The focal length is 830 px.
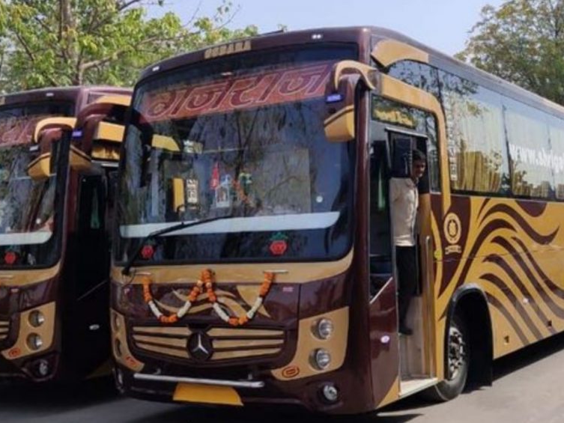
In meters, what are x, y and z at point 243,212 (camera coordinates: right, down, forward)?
(-0.29, 0.01, 6.21)

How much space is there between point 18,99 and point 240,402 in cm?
433

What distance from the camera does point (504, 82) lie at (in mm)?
9368

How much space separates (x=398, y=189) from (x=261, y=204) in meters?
1.19

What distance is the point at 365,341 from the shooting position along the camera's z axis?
5.79 meters

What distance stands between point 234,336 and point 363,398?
1.03 m

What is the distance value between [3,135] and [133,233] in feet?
8.21

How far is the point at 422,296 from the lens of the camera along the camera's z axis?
22.4 ft

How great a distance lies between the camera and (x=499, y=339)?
8.25 meters

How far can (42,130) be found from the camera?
7712mm

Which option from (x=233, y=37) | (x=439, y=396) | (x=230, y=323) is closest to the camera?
(x=230, y=323)

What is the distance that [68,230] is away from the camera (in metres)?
7.85

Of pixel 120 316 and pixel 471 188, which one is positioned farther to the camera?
pixel 471 188

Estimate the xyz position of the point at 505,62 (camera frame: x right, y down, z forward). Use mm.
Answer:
(7340, -4902, 27000)

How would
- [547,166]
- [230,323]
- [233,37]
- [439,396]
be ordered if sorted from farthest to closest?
[233,37] → [547,166] → [439,396] → [230,323]

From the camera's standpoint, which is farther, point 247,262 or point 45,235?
point 45,235

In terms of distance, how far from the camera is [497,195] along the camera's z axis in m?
8.59

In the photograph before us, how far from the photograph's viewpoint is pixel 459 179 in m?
7.66

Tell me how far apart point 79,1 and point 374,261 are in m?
12.7

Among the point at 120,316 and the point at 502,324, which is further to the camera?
the point at 502,324

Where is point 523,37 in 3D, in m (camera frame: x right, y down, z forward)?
(7.89, -5.67, 26.75)

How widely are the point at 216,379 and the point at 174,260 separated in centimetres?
99

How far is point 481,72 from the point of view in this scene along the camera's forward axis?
8.78m
